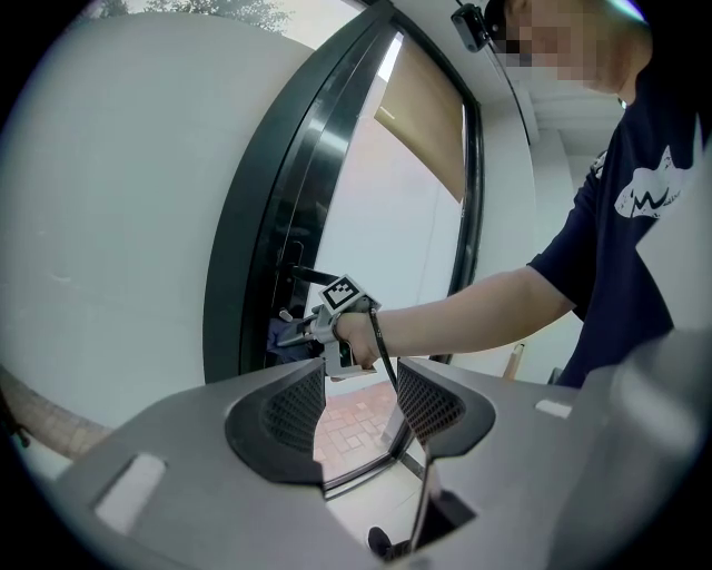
Comparing the spot at pixel (462,248) with the spot at pixel (371,177), the object at greater depth is the spot at pixel (462,248).
The z-distance from the camera to the spot at pixel (407,218) is 0.496 m.
The extra depth of the spot at pixel (402,239) over the spot at pixel (260,182) is 0.281 m.
Measured in 3D, the distance from the spot at pixel (402,239) to the spot at pixel (407,218) is 0.072 m.
In this photo, of the spot at pixel (316,133) and the spot at pixel (404,396), the one closer to the camera is the spot at pixel (404,396).
